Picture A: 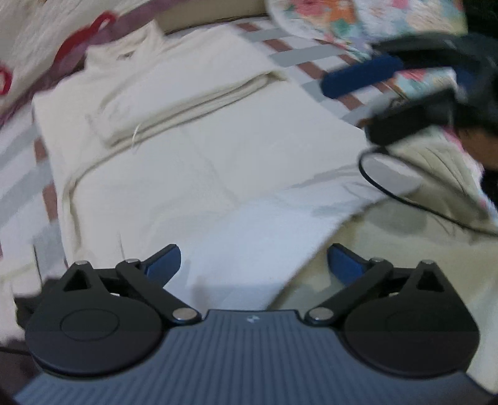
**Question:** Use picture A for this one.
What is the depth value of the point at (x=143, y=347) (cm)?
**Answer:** 4.5cm

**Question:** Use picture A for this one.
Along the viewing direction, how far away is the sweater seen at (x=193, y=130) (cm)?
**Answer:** 35.2cm

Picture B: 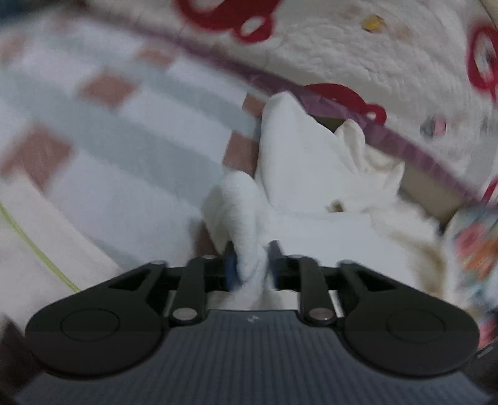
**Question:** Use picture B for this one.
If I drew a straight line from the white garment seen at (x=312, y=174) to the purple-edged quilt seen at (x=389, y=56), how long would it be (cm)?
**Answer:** 31.7cm

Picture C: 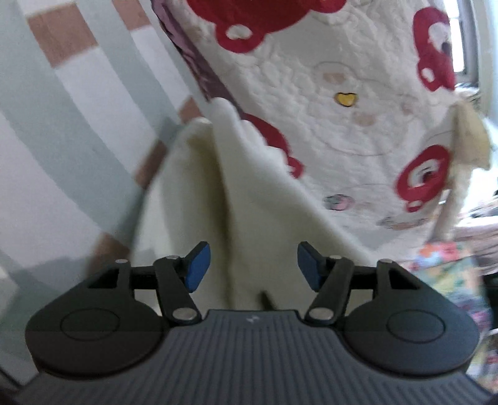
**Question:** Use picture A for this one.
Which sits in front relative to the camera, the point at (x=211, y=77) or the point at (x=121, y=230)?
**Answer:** The point at (x=121, y=230)

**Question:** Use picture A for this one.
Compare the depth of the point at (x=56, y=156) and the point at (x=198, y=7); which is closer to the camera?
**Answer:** The point at (x=56, y=156)

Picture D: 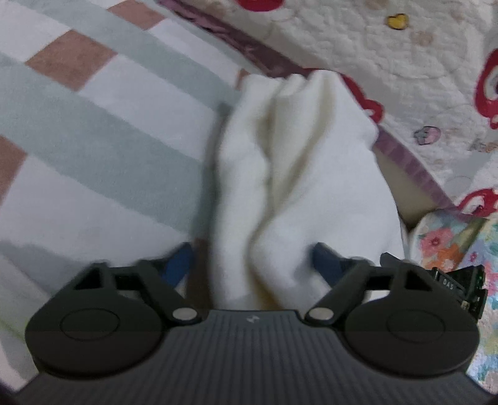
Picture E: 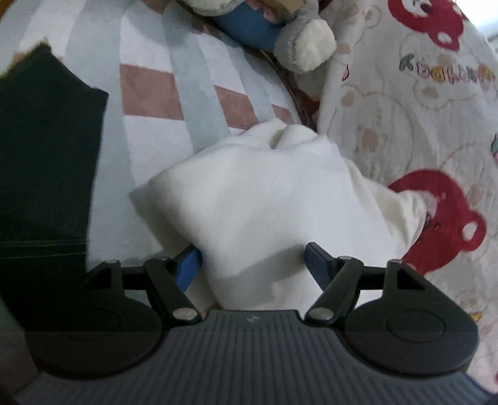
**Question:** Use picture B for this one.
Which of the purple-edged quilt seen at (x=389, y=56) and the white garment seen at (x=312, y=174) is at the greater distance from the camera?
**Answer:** The purple-edged quilt

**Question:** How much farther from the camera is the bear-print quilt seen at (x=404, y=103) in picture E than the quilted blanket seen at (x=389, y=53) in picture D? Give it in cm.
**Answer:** 6.4cm

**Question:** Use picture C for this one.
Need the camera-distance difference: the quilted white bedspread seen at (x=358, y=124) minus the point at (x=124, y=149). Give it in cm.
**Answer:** 21.1cm

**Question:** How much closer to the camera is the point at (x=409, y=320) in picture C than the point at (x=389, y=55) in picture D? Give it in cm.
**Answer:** 24.1cm

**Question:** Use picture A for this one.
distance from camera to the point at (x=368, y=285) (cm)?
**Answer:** 7.2cm

